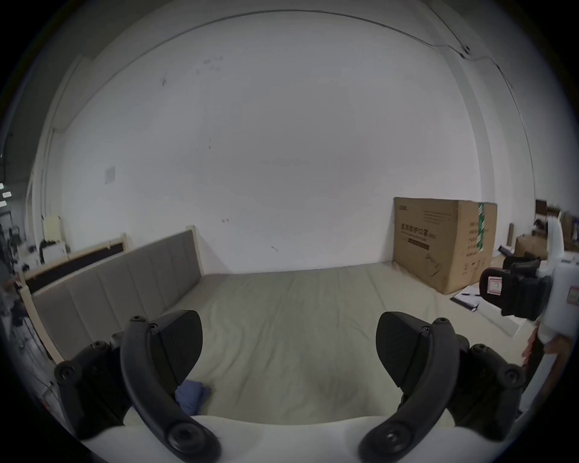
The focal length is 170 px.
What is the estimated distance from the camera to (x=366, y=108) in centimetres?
99.7

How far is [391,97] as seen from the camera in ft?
3.133

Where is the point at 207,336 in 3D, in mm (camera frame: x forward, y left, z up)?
(549, 330, -416)

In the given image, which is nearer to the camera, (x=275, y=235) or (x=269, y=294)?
(x=269, y=294)

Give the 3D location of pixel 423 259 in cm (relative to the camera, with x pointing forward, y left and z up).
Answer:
(82.9, -81.5, -16.5)

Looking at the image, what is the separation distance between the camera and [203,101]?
0.973 m

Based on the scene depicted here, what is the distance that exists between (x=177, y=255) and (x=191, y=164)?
67.2 centimetres

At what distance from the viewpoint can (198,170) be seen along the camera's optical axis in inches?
42.62

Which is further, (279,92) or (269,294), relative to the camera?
(279,92)

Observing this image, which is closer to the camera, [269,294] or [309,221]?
[269,294]

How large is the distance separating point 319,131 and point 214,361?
1.373 metres

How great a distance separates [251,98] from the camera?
991 millimetres

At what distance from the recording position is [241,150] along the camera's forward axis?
1071 mm

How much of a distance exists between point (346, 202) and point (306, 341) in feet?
3.016

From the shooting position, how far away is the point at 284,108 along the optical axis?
1.016m

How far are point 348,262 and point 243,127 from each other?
124.3cm

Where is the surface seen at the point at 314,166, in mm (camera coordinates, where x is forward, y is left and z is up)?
(1101, -170, 444)

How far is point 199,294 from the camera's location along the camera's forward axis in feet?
2.917

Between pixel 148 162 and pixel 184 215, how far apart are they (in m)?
0.614

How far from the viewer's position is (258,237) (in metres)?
1.180

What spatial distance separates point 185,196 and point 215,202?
25.8 cm
